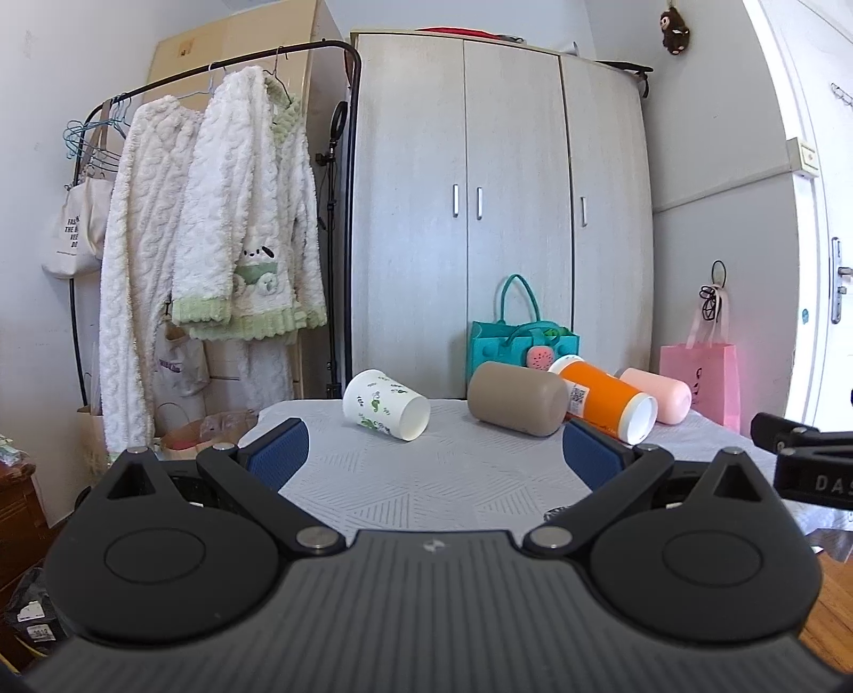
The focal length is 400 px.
distance between the white paper cup at (377,403) and the teal bag at (501,343) ... 24.1 inches
approx. length of the white paper cup ... 3.9 inches
gripper opening for the white paper cup ... 2.3 inches
the white paper cup depth (from camera) ... 16.5 inches
